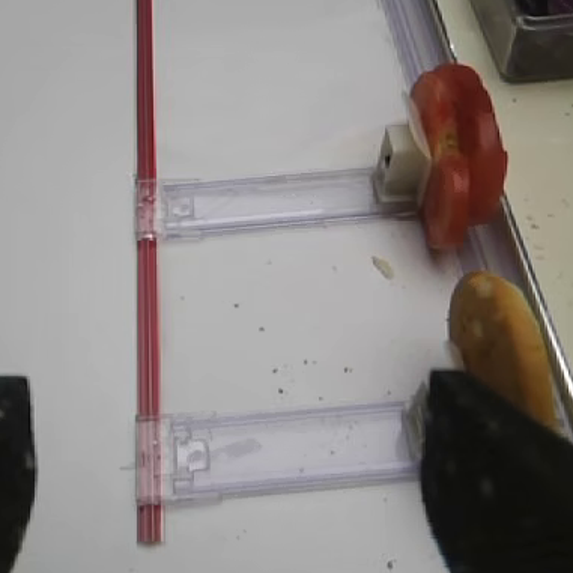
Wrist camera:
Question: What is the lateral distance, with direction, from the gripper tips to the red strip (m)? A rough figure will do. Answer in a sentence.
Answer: It comes to 0.04 m left.

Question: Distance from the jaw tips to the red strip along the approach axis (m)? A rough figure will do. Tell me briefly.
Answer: Approximately 0.23 m.

